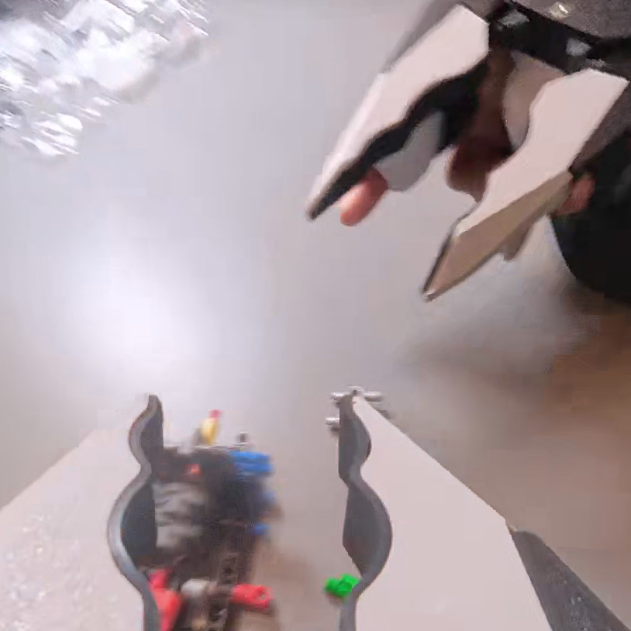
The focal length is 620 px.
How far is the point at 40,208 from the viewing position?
450 millimetres

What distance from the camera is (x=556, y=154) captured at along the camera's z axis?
0.855 ft

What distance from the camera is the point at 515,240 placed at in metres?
0.29

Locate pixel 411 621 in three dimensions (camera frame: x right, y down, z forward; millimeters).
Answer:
(12, 39, 73)

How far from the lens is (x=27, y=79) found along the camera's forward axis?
0.55 metres

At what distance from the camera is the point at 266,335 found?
0.36 meters

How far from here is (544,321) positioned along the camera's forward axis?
0.35 m

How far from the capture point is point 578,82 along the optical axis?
27.3cm

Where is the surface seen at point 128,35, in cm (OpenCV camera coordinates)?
(-16.0, -22.3, 57.9)

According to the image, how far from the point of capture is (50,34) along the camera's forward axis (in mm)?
578

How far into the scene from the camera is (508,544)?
8.9cm

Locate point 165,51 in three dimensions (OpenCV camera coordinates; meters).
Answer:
(-0.127, -0.207, 0.571)
